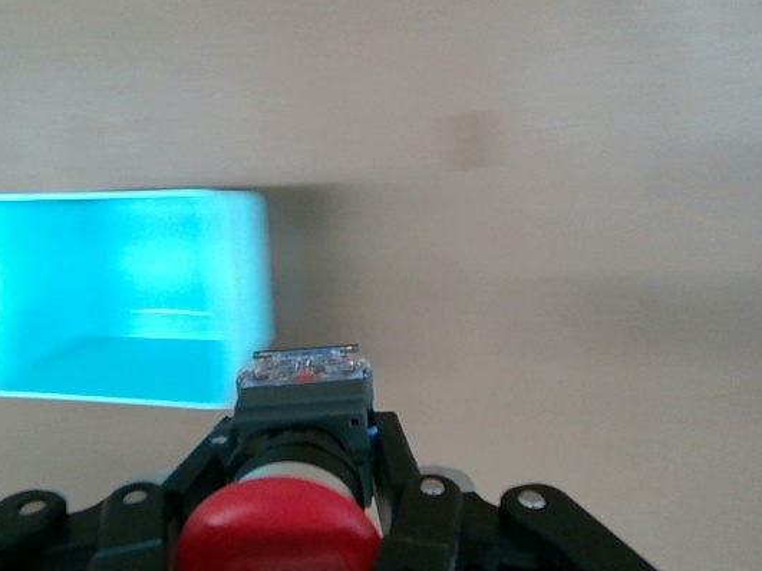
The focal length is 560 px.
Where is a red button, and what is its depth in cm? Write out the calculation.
Position in the image: (283, 531)
Opposite edges: (185, 522), (370, 522)
Apparent span = 370 - 185 = 185 px
Real span ≈ 3.4 cm
Distance = focal length × real span / apparent span = 560 × 3.4 / 185 = 10.3 cm
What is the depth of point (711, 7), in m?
0.260
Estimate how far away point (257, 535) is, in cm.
9.9
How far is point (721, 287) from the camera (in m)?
0.280
